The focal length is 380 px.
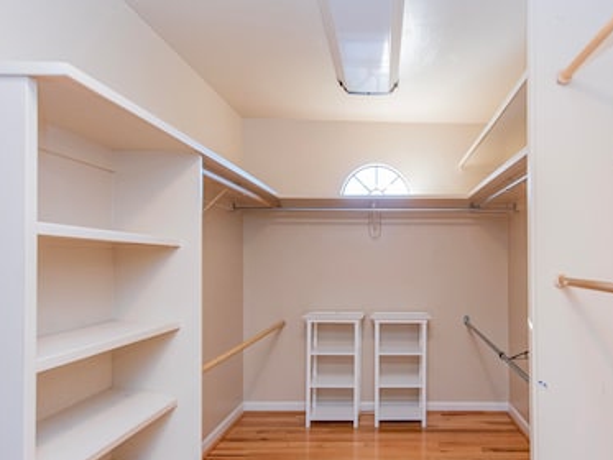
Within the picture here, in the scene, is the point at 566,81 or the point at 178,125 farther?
the point at 178,125

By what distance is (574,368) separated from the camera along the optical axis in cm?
136

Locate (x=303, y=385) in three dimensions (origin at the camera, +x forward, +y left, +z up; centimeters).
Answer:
(324, -1, -134)

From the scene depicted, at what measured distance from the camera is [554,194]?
1.44 metres

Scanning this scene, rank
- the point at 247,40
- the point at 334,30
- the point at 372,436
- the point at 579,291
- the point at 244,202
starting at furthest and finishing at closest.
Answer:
the point at 244,202 > the point at 372,436 > the point at 247,40 > the point at 334,30 > the point at 579,291

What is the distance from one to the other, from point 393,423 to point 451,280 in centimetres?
126

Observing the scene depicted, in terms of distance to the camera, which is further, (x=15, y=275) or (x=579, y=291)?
(x=579, y=291)

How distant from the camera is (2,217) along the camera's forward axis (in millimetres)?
1042

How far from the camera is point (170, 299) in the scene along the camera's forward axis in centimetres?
176

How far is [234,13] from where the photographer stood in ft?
6.58

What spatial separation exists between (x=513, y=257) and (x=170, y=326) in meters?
2.55

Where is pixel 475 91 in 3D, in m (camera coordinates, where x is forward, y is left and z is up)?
(2.53, -1.18, 0.94)

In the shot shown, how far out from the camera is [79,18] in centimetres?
172

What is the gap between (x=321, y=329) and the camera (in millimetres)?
3264

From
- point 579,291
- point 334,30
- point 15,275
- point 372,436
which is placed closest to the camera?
point 15,275

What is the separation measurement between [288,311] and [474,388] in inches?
67.9

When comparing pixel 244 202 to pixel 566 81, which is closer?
pixel 566 81

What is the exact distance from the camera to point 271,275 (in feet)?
11.1

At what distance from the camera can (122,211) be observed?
182cm

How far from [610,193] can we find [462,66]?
1.22 metres

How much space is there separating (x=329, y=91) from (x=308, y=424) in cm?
250

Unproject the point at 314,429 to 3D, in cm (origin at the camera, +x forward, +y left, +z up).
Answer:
(288, -9, -155)

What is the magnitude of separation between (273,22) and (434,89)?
1.16 meters
